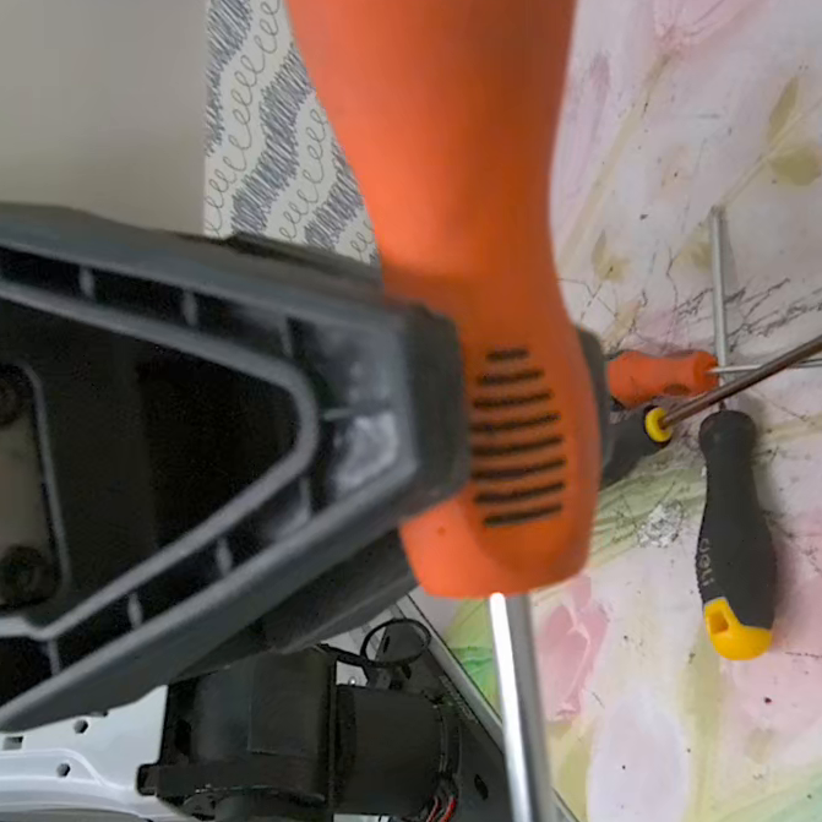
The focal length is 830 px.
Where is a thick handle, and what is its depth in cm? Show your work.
Position in the image: (735, 534)
Edge pixels: (736, 409), (736, 659)
Span in the image = 659 - 409 = 250 px
Physical span: about 8.9 cm
Depth = focal length * physical span / span in the image = 830 * 8.9 / 250 = 29.5 cm
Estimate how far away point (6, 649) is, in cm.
10.9
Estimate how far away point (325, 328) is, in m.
0.08
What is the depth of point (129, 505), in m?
0.11
